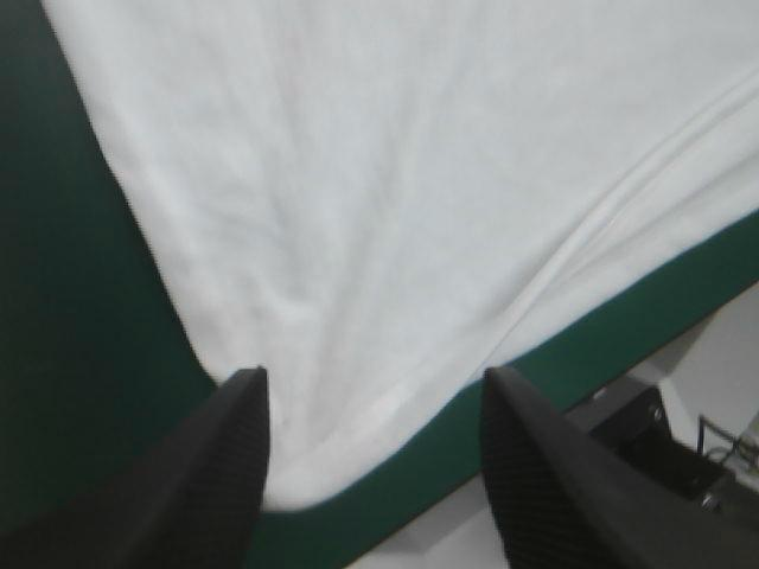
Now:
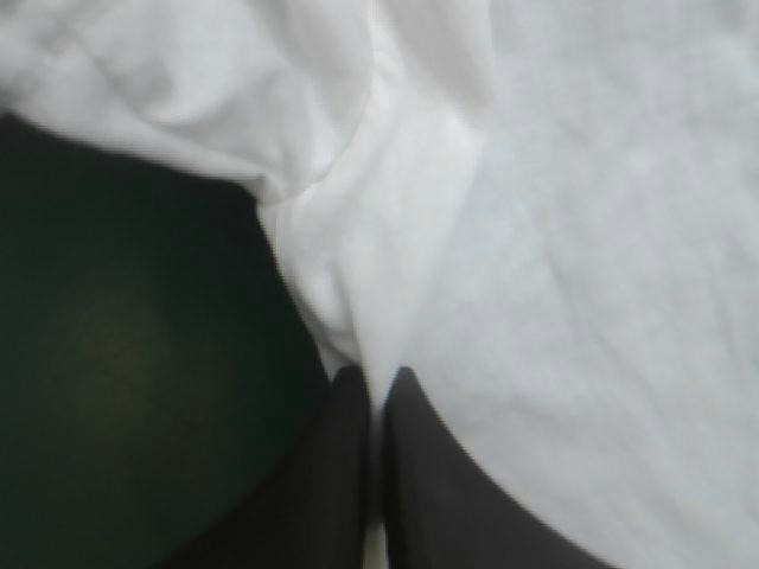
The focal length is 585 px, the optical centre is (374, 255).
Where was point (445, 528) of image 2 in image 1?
on the gripper
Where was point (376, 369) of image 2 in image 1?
moved
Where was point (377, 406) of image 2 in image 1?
on the gripper
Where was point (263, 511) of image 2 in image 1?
on the gripper
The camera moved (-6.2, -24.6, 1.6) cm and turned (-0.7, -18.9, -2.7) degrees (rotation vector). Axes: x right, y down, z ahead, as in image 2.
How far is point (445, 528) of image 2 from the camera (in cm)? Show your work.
In image 1: it moves with the camera, so can't triangulate
Depth ≈ 6.5 cm
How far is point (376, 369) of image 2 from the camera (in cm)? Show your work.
In image 1: it moved, so can't triangulate
Depth ≈ 11.3 cm
